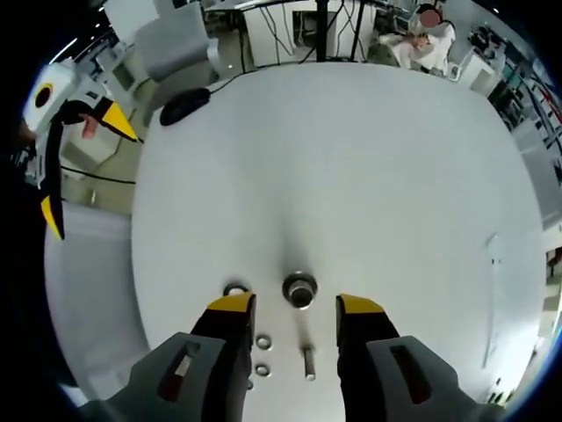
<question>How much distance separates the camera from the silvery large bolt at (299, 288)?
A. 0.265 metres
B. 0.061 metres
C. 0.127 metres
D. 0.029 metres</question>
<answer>C.</answer>
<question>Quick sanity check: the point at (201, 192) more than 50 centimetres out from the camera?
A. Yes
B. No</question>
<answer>B.</answer>
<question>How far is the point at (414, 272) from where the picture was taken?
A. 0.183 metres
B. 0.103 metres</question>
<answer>A.</answer>
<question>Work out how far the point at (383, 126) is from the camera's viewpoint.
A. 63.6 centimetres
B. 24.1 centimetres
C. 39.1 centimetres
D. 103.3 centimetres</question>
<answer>B.</answer>
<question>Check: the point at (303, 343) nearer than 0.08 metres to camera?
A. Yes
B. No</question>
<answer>B.</answer>
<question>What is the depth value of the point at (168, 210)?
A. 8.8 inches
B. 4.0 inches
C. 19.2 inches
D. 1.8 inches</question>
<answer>A.</answer>
